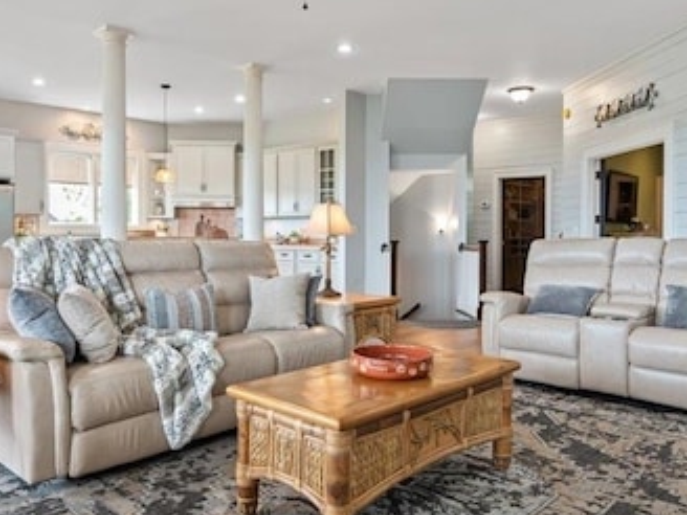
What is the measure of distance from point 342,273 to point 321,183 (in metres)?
1.63

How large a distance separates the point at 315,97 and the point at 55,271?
498 centimetres

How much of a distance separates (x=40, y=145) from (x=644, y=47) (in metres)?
7.36

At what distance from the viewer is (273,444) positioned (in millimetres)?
2206

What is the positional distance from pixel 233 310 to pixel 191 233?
577 cm

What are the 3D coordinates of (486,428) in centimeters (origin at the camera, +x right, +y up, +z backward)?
(63, -75, -269)

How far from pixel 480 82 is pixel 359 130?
5.02 feet

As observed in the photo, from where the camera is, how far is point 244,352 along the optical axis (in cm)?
320

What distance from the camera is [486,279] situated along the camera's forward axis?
9311 mm

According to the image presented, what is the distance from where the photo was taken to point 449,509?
7.80ft

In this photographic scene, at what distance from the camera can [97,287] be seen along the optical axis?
10.9 feet

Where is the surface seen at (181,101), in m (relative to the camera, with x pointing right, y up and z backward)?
(-2.17, 2.08, -7.82)

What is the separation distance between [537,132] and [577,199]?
2.06m

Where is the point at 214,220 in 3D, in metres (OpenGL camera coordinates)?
(-2.05, 0.59, -9.39)

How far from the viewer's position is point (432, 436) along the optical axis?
2.40m

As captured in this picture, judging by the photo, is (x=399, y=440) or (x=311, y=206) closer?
(x=399, y=440)

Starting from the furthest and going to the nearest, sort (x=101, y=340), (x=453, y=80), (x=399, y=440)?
(x=453, y=80) > (x=101, y=340) > (x=399, y=440)

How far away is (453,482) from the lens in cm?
263

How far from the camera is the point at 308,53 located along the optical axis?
18.7ft

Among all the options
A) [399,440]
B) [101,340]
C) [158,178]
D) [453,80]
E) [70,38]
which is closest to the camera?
[399,440]

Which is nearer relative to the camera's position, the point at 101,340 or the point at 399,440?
the point at 399,440

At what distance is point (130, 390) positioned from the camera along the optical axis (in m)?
2.70

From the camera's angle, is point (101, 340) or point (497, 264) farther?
point (497, 264)
